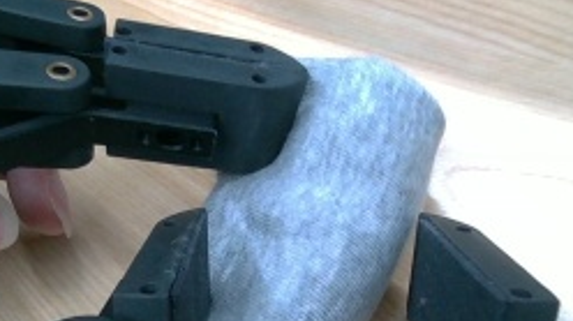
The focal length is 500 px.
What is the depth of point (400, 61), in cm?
15.1
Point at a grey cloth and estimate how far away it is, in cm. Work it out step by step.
Pixel: (313, 218)
Opposite edges: (209, 201), (387, 280)
Span in pixels = sqrt((387 - 209)**2 + (280 - 201)**2) = 195 px
Actual span ~ 4.1 cm
Distance from the camera = focal length * actual span / span in pixels = 500 * 4.1 / 195 = 10.5 cm
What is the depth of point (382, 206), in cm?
9.1
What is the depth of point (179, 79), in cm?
9.2
